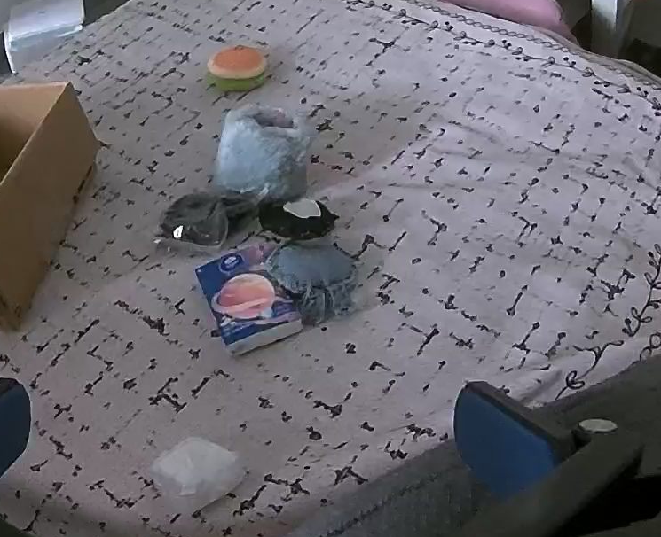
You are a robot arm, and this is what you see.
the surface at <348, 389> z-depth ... 0.421 meters
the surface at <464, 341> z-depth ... 0.440 meters
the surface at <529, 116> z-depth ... 0.595 meters
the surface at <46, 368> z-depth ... 0.432 meters
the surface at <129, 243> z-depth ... 0.514 meters
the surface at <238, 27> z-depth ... 0.717 meters
